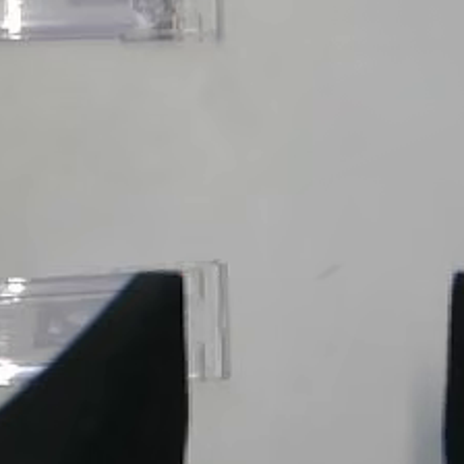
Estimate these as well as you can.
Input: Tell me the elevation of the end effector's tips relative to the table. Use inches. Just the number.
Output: 8.4
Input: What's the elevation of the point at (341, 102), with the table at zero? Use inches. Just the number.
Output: 0.0
